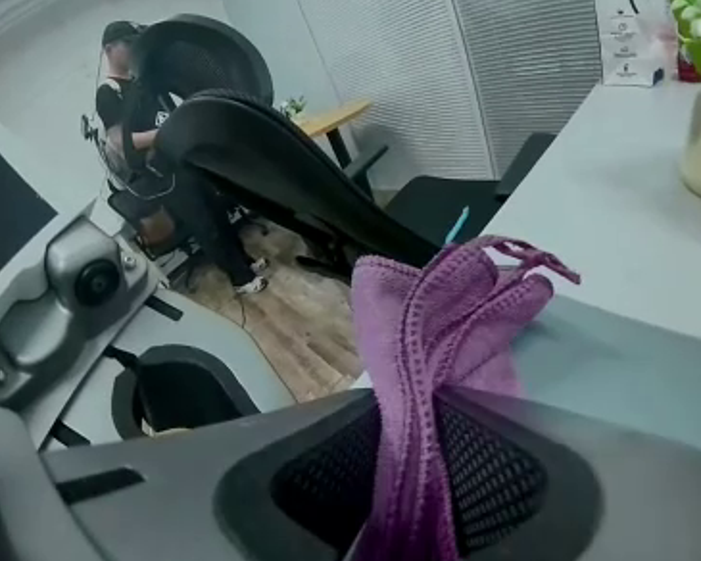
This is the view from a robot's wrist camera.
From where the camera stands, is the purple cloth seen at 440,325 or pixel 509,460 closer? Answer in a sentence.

For the purple cloth seen at 440,325 versus pixel 509,460, closer to the camera is pixel 509,460.

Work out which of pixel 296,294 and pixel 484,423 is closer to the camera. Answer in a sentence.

Between pixel 296,294 and pixel 484,423, the one more in the foreground is pixel 484,423.

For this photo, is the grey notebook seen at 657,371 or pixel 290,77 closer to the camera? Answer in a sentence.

For the grey notebook seen at 657,371 versus pixel 290,77, closer to the camera is the grey notebook seen at 657,371.

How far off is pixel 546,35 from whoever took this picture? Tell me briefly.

The depth of pixel 546,35 is 77.0 cm.

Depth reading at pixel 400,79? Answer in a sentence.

From where the picture was taken, pixel 400,79 is about 144.9 cm away.

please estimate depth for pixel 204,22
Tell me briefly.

The camera is separated from pixel 204,22 by 23.6 cm.

